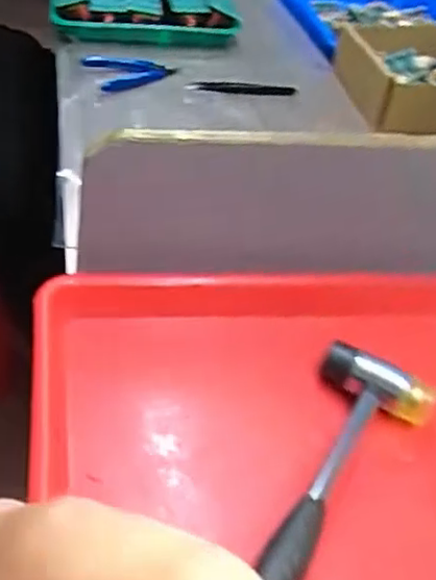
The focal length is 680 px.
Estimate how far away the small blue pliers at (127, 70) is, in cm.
79.6
